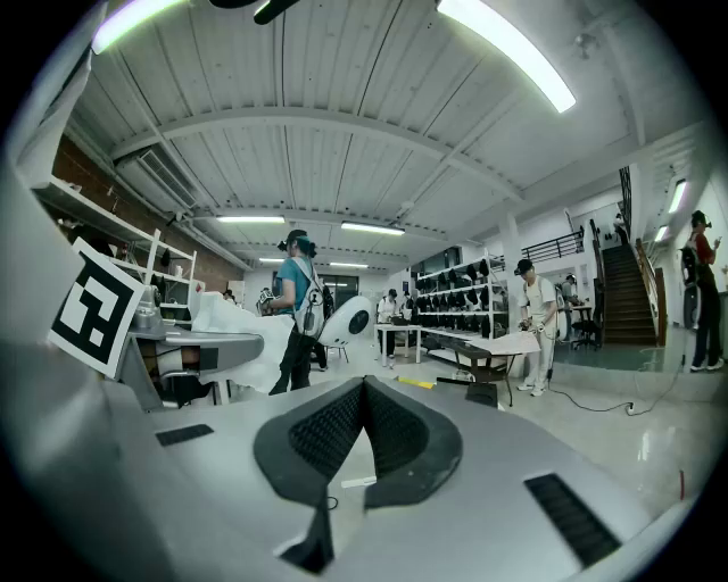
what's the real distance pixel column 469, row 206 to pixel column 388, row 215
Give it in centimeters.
It comes to 151.6cm.
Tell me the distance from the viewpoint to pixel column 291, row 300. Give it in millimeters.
Estimated at 1097mm.
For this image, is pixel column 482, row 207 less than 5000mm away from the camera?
yes
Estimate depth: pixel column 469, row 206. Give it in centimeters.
I'd say 263.8cm.
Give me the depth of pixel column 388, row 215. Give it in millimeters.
About 3161mm from the camera.
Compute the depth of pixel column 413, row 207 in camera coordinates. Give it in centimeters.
Approximately 282.8cm.
